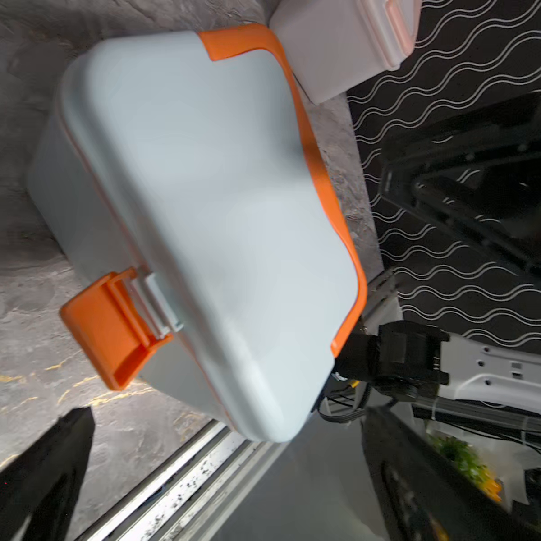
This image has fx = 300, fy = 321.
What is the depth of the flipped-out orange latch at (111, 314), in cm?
14.4
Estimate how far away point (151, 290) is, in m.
0.144
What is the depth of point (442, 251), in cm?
60.7
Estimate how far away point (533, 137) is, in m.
0.113
